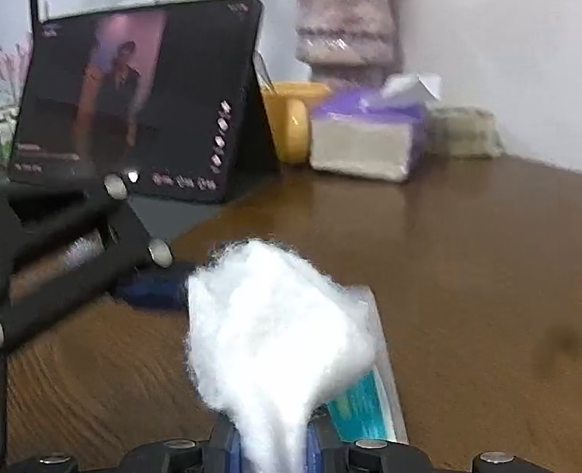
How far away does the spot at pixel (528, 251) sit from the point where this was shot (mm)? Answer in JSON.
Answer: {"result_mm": 397}
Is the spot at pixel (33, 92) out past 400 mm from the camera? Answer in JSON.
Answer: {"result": true}
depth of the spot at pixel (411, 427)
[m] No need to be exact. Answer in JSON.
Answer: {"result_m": 0.22}
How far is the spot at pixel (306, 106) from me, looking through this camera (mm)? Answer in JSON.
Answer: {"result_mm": 572}
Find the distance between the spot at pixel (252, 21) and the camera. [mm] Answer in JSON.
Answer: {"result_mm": 486}
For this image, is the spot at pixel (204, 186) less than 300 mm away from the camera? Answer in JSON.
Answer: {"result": false}
